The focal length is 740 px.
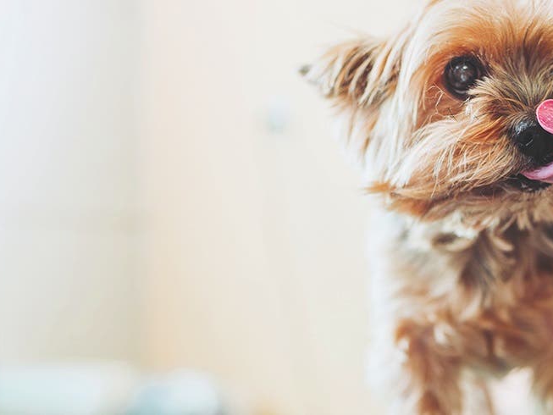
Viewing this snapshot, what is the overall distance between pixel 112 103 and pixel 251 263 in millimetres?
847

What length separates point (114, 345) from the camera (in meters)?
2.25

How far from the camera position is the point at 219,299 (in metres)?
1.80

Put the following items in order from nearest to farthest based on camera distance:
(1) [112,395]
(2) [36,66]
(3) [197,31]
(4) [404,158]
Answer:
(4) [404,158] < (3) [197,31] < (1) [112,395] < (2) [36,66]

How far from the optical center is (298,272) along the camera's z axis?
127 centimetres

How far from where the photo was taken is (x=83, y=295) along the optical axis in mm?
2246

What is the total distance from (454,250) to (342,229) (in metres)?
0.48

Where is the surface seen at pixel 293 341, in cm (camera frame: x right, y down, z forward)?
(3, 26, 144)

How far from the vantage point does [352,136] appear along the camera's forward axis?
39 centimetres

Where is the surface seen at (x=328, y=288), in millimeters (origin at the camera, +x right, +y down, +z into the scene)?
(71, 112, 1023)

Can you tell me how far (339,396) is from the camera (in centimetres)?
89

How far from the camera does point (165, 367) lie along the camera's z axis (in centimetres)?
206

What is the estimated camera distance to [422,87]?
0.34 meters

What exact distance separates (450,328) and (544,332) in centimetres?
5

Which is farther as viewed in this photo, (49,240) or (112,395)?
(49,240)

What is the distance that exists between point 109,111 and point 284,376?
1048 millimetres

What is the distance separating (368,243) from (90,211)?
6.16 feet

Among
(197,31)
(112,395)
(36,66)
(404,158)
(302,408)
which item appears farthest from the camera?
(36,66)

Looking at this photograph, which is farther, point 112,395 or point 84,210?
point 84,210

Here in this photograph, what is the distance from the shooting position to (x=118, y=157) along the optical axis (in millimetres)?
2219

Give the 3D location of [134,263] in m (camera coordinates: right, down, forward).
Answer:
(-0.43, 0.17, 2.29)

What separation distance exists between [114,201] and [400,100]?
2.00 meters

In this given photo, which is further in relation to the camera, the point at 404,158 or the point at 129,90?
the point at 129,90
